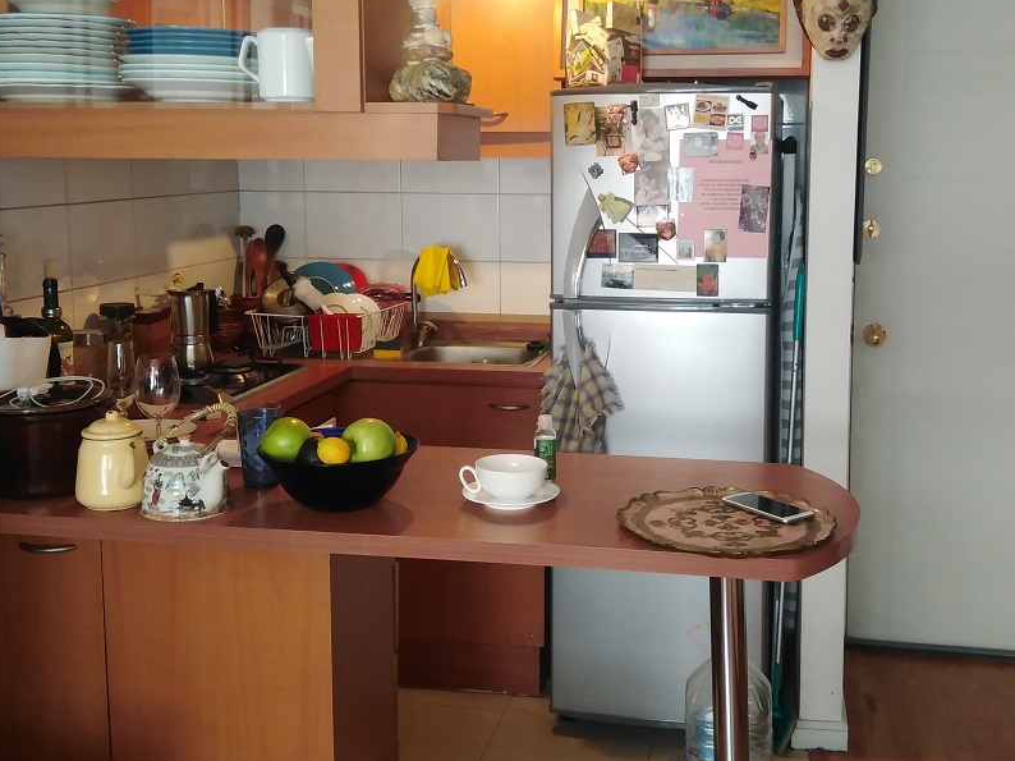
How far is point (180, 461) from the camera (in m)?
1.711
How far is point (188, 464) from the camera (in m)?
1.711
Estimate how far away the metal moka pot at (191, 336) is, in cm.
282.0
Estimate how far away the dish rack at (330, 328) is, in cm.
337.3
